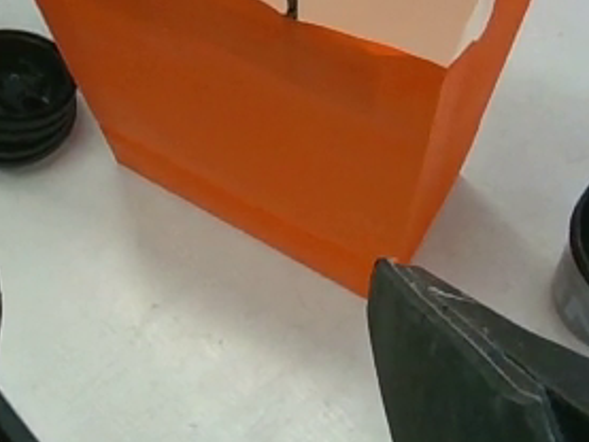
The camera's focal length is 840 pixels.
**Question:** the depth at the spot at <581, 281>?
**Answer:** 456 millimetres

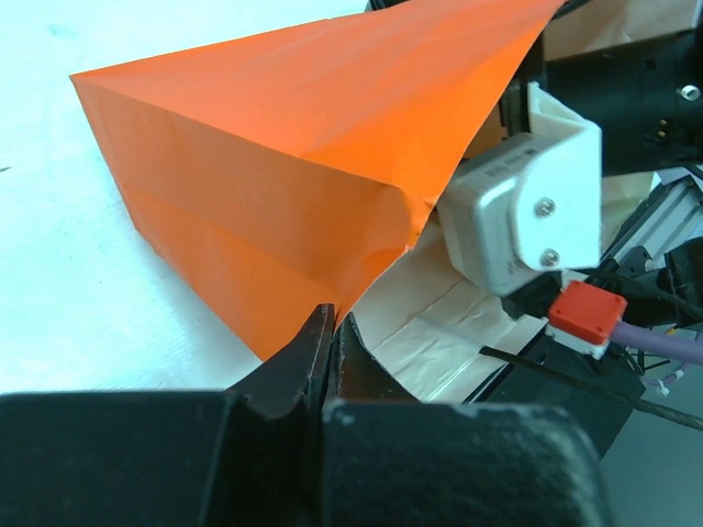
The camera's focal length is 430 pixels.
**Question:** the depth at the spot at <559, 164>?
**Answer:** 128 millimetres

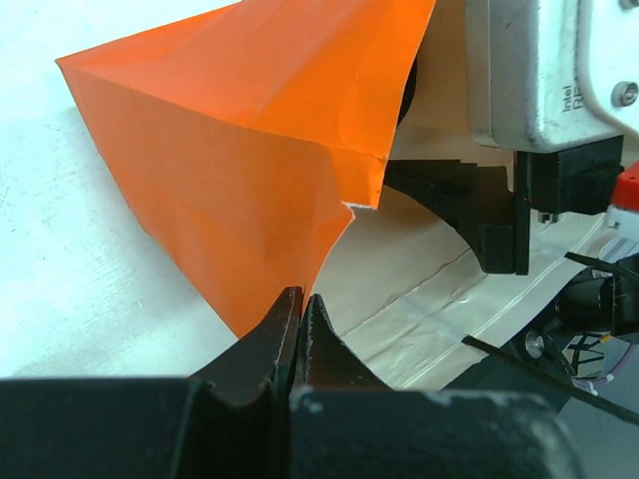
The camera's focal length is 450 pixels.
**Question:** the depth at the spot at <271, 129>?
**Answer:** 130 millimetres

